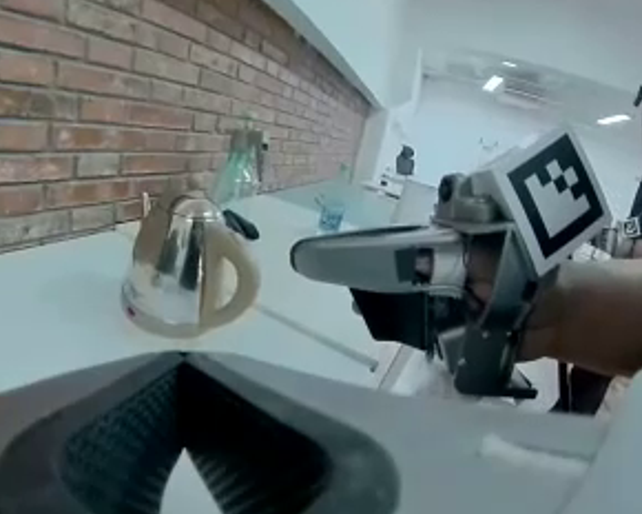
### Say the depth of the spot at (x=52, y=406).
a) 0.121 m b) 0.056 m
b

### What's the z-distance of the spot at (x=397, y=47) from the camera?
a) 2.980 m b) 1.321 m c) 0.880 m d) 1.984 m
a

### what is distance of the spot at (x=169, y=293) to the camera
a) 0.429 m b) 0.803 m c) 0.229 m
a

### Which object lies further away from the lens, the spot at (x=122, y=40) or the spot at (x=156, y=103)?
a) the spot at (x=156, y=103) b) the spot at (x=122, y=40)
a

